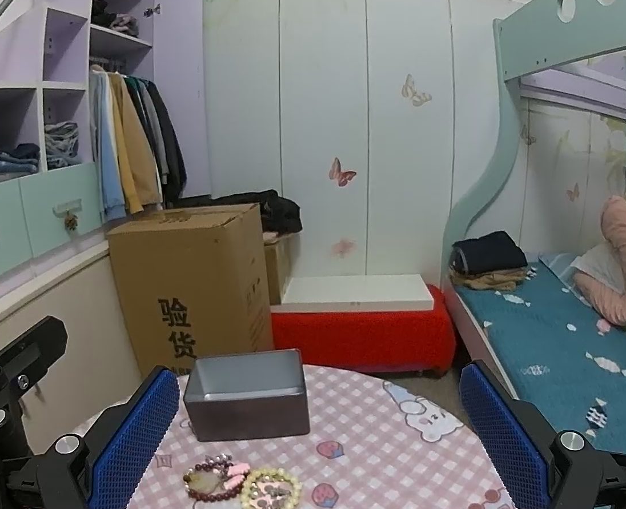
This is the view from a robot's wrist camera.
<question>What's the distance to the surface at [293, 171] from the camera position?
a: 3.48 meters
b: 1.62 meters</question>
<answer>b</answer>
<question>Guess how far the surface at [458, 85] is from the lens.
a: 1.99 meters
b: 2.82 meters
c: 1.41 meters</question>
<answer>c</answer>
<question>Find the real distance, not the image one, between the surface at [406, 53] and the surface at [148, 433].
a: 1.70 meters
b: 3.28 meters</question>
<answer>a</answer>
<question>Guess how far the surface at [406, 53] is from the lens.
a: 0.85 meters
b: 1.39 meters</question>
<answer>b</answer>
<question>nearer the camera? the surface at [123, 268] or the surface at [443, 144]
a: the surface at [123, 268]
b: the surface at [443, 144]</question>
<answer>a</answer>
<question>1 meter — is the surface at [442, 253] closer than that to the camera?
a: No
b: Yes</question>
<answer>a</answer>
